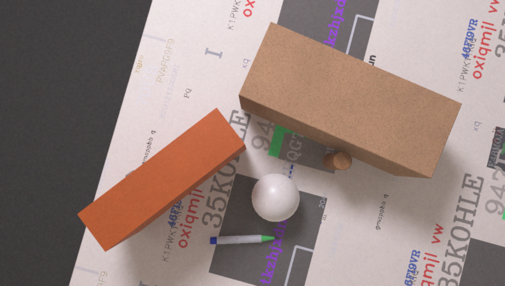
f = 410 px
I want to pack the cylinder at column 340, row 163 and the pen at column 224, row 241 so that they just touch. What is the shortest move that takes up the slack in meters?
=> 0.12 metres
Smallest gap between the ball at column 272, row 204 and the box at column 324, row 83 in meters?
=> 0.07 metres
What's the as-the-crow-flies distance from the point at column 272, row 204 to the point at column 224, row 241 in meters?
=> 0.10 metres
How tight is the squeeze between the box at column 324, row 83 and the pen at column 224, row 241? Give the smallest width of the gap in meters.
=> 0.15 metres
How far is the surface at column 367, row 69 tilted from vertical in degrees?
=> 90 degrees
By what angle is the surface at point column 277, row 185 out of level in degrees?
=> 35 degrees
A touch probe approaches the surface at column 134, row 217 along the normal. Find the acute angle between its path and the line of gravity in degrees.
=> 0 degrees
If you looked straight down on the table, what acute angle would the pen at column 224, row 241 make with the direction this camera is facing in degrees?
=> 87 degrees
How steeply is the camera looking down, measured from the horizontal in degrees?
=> 87 degrees
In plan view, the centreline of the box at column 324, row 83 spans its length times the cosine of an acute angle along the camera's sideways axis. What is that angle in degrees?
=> 24 degrees
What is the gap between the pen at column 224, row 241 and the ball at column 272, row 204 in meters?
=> 0.03 metres
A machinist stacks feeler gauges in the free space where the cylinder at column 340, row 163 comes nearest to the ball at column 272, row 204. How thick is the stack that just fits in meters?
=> 0.05 metres
